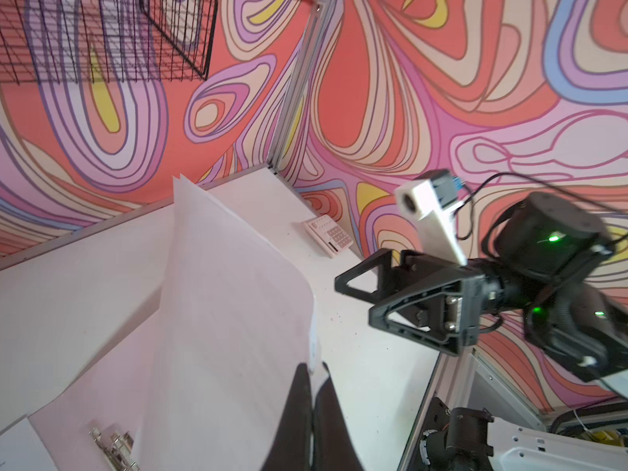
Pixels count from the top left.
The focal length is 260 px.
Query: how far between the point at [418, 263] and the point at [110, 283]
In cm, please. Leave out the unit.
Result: 53.1
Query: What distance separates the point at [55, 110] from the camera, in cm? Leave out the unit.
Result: 38.6
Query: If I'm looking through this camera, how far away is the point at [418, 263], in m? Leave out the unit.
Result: 0.278
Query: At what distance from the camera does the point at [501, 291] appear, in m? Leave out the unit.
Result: 0.274
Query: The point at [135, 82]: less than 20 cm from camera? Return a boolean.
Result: false
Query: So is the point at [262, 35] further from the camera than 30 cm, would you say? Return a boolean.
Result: true
